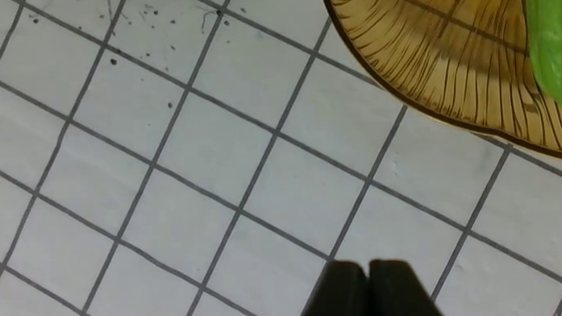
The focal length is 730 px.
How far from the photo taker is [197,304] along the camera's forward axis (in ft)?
1.16

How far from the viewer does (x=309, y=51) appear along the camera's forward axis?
1.094 feet

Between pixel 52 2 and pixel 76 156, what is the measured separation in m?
0.08

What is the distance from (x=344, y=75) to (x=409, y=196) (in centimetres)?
6.2

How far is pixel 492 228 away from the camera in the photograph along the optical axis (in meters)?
0.31

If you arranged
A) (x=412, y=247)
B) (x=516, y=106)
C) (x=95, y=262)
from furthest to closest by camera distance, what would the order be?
1. (x=95, y=262)
2. (x=412, y=247)
3. (x=516, y=106)

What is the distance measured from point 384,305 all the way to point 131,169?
0.905ft

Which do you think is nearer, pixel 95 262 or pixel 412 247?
pixel 412 247

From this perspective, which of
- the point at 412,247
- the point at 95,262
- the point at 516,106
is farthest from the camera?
the point at 95,262

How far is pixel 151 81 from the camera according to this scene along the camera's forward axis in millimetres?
356

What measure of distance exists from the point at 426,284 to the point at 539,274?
4.9 centimetres

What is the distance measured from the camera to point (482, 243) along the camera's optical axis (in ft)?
1.03

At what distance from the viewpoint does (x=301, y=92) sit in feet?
1.10

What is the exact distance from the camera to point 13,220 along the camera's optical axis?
37.8 cm

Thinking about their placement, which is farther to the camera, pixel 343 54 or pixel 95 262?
pixel 95 262

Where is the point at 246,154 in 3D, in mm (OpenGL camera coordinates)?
(-16, 2, -343)

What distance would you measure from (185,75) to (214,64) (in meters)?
0.02

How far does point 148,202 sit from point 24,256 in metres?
0.07

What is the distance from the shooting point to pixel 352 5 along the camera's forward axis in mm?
304

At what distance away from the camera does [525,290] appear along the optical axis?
310mm

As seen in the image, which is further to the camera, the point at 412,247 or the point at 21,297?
the point at 21,297

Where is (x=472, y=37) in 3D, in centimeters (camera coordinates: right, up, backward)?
(8.3, 5.2, -31.0)

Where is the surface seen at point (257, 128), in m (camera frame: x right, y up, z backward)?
(-0.011, 0.014, -0.341)
